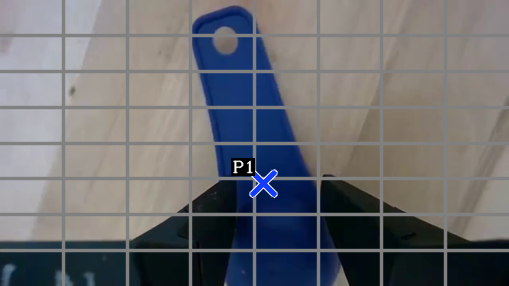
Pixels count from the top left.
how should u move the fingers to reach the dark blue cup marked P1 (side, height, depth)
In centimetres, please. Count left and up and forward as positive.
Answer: [+0.7, +0.2, +0.2]
